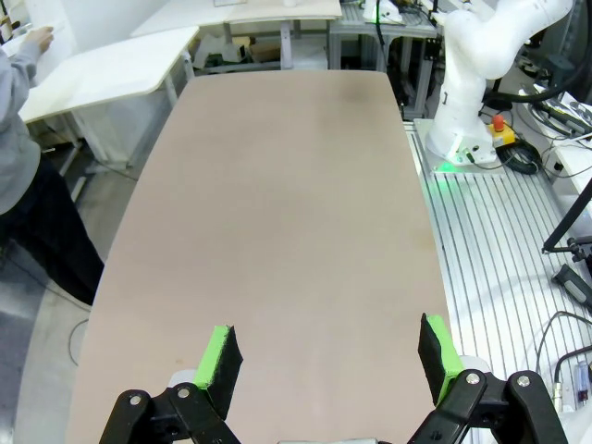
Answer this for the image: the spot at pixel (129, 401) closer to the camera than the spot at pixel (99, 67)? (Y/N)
Y.
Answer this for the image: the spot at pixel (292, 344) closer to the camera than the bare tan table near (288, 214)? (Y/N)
Y.
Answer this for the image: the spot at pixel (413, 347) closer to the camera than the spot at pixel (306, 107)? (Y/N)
Y.
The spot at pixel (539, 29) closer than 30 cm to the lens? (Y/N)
N.
